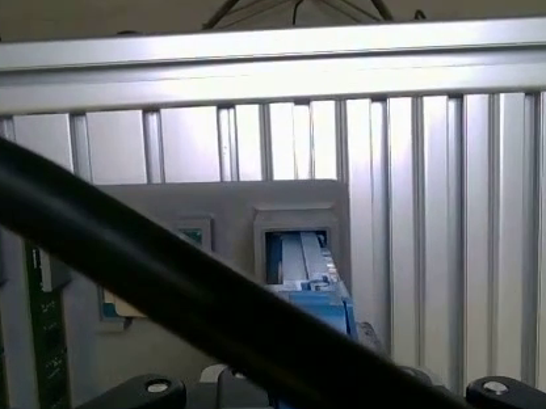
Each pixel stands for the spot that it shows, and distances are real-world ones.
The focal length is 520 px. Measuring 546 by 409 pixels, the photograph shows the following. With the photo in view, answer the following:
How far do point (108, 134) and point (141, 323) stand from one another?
0.103 metres

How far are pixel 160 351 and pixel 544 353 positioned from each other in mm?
211

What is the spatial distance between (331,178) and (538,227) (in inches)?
4.52

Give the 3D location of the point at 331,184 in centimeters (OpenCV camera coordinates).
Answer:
(3.0, -1.1, 27.0)

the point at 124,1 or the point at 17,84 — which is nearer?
the point at 17,84

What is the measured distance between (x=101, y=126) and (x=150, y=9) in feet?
2.918

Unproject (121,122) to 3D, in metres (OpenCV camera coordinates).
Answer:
(-0.080, -0.043, 0.272)

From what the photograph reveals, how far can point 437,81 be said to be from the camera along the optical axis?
0.268 metres

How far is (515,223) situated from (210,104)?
0.572 ft

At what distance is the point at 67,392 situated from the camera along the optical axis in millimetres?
282

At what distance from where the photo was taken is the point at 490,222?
0.276 metres

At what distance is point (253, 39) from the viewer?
0.268 meters

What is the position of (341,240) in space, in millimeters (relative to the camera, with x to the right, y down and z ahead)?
(36, 19, 272)

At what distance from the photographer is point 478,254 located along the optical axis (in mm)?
277

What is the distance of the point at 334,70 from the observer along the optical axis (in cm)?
26.9

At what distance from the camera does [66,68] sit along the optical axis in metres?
0.271

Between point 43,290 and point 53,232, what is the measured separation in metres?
0.221

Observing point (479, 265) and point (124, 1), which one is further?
point (124, 1)

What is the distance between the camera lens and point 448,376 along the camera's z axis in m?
0.286

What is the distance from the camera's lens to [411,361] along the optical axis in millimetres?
284
